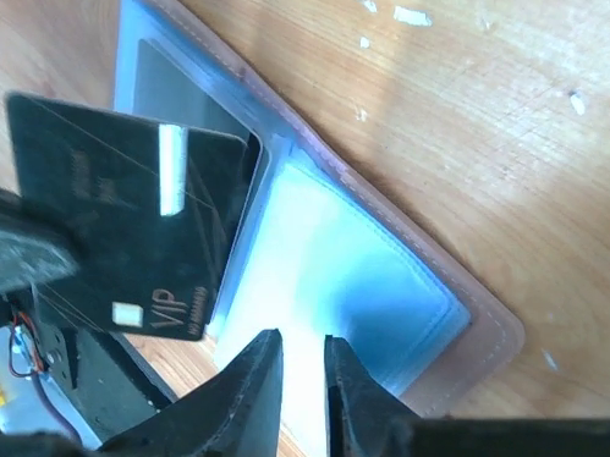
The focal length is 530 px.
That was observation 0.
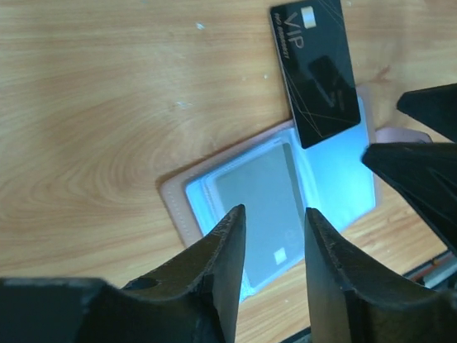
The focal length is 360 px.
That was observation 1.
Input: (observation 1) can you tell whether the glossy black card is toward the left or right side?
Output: right
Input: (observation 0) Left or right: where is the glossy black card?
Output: left
